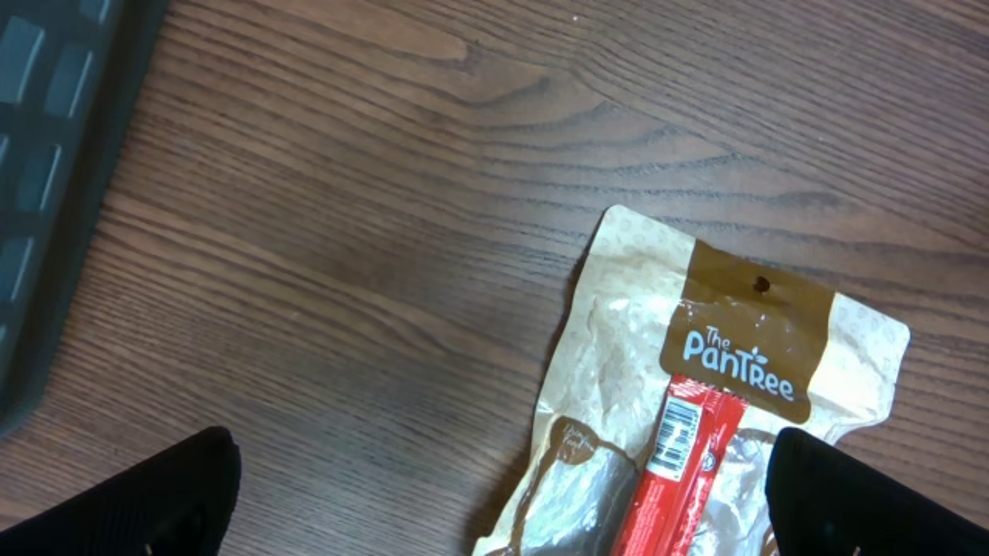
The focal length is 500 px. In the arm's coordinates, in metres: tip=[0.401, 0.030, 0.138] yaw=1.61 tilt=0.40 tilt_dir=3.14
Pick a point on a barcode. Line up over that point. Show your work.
Barcode: at (682, 414)
Going straight down, the gripper lands at: (488, 332)
Error right in the picture ≈ 0.081 m
Error up in the picture ≈ -0.029 m
Picture right, in the arm's axes = (cos(yaw), sin(yaw)) = (cos(1.61), sin(1.61)) = (-0.039, 0.999)
Picture up, in the arm's axes = (-sin(yaw), cos(yaw)) = (-0.999, -0.039)
Move = error right · picture right + error up · picture up = 0.081 · (-0.039, 0.999) + (-0.029) · (-0.999, -0.039) = (0.026, 0.082) m
Goal = tip + move = (0.401, 0.030) + (0.026, 0.082) = (0.427, 0.112) m
Length of the move = √(0.026² + 0.082²) = 0.086 m
Lined up before the move (within 0.02 m)? 0.086 ≥ 0.02, so no
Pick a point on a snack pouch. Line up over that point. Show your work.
Snack pouch: at (685, 311)
Going straight down, the gripper lands at: (488, 332)
Error right in the picture ≈ 0.086 m
Error up in the picture ≈ 0.013 m
Picture right, in the arm's axes = (cos(yaw), sin(yaw)) = (cos(1.61), sin(1.61)) = (-0.039, 0.999)
Picture up, in the arm's axes = (-sin(yaw), cos(yaw)) = (-0.999, -0.039)
Move = error right · picture right + error up · picture up = 0.086 · (-0.039, 0.999) + 0.013 · (-0.999, -0.039) = (-0.016, 0.085) m
Goal = tip + move = (0.401, 0.030) + (-0.016, 0.085) = (0.385, 0.115) m
Length of the move = √((-0.016)² + 0.085²) = 0.086 m
Lined up before the move (within 0.02 m)? 0.086 ≥ 0.02, so no
